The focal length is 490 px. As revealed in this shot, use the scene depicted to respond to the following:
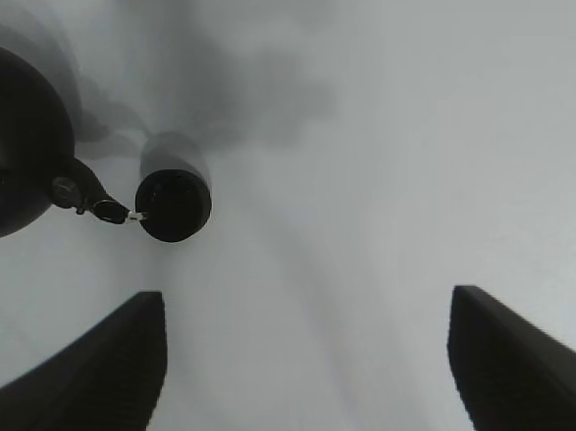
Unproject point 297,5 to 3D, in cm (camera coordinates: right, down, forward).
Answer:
(0.7, -14.2, 32.6)

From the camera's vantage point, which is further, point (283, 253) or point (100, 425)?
point (283, 253)

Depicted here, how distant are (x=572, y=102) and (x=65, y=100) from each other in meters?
0.35

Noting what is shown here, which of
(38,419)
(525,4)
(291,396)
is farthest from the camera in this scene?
(291,396)

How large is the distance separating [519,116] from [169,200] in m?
0.24

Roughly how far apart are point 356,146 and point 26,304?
0.935 feet

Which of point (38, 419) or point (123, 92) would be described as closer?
point (38, 419)

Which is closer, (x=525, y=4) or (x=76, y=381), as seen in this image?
(x=76, y=381)

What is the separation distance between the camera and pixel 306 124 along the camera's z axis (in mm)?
341

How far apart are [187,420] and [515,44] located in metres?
0.37

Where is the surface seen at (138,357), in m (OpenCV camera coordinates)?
(-0.031, 0.029, 0.103)

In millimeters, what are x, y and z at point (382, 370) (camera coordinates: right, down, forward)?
(70, 115, 369)

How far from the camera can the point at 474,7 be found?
0.31 m

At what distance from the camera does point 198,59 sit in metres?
0.34

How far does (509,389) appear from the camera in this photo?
0.300 feet

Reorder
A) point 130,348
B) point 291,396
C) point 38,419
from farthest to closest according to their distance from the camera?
point 291,396 → point 130,348 → point 38,419

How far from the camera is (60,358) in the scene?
0.285 feet

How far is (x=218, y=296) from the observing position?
0.38 meters

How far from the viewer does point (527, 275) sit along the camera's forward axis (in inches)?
13.35

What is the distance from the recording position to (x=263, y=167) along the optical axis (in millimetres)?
352

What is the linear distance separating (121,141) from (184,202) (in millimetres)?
71

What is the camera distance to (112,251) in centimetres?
38.3

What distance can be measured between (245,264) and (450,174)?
6.33 inches
